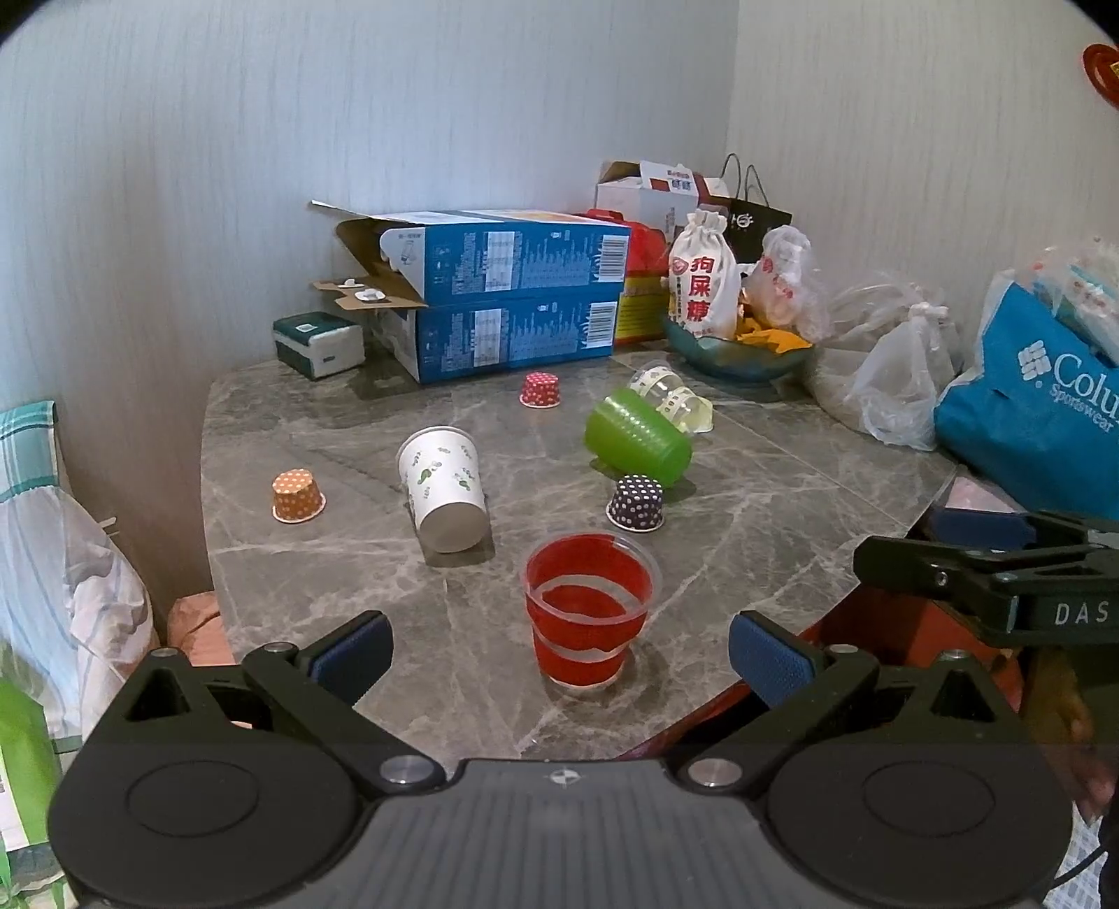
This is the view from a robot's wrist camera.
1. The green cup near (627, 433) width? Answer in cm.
6.4 cm
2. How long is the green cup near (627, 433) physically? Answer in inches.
3.9 in
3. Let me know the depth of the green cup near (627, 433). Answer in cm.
45.7 cm
